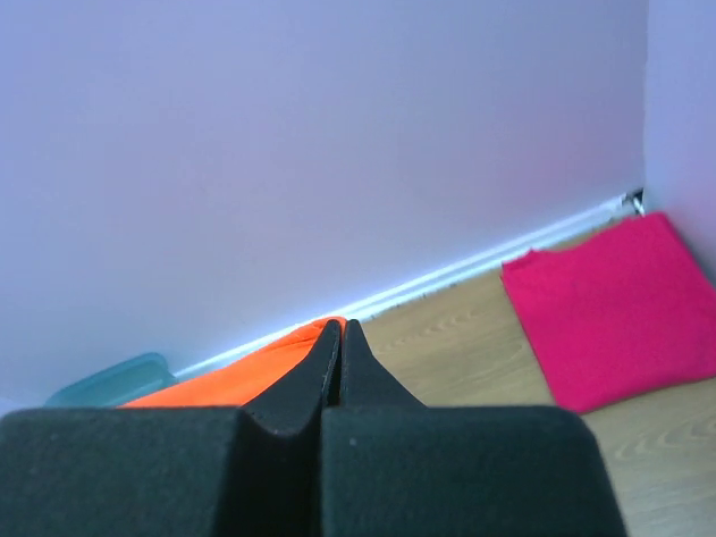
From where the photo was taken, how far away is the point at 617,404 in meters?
0.513

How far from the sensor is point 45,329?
2.378ft

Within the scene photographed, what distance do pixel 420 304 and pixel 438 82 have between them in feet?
1.137

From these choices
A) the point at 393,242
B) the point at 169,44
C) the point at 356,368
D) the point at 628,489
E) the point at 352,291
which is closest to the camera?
the point at 356,368

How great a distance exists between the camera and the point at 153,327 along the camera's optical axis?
2.492 feet

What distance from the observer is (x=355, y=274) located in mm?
723

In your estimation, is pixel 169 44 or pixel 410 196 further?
pixel 410 196

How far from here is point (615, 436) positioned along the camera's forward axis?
0.497 meters

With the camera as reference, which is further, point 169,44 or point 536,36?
point 536,36

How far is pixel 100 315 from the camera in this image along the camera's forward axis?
71.6cm

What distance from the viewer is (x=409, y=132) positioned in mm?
533

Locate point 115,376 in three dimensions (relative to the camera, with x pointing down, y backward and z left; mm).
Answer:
(206, -852, 465)

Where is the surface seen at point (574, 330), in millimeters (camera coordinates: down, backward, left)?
(78, -554, -270)

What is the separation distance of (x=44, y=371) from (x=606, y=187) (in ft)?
3.310

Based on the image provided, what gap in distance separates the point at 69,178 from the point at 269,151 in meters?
0.231

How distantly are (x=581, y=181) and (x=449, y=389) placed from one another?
0.349 m

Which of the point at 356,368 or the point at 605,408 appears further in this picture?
the point at 605,408

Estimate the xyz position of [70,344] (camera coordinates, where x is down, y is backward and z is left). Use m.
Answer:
(0.131, -0.768, 0.495)

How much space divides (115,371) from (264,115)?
0.627 meters

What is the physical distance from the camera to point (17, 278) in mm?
625

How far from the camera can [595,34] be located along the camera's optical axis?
1.546ft

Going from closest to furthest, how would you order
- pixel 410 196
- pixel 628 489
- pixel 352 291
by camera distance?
pixel 628 489 < pixel 410 196 < pixel 352 291

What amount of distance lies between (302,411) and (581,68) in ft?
1.819
